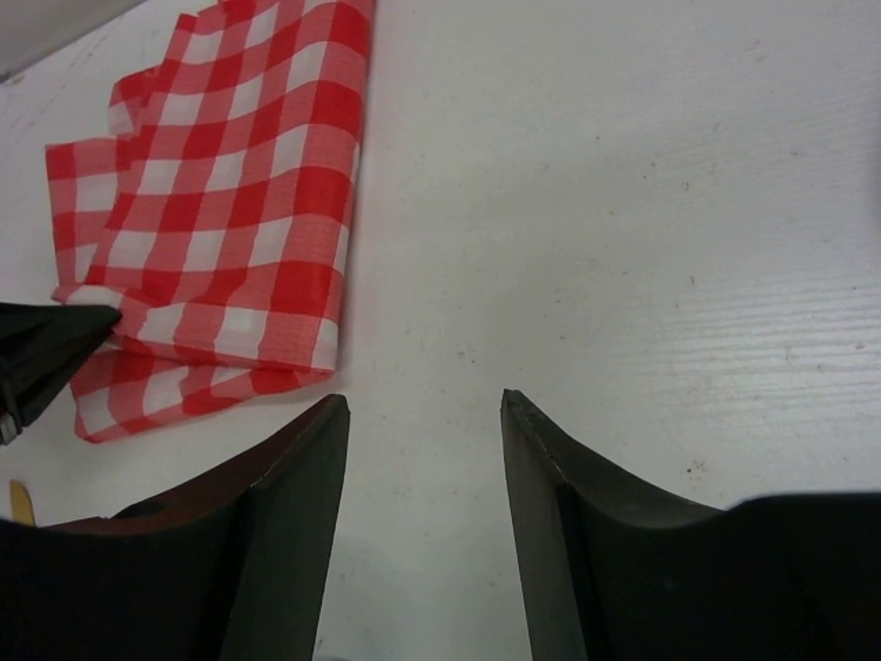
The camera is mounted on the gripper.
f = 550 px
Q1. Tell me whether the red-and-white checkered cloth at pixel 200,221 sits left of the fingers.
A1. Yes

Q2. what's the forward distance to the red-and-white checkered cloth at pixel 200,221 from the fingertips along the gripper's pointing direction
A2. Around 21 cm

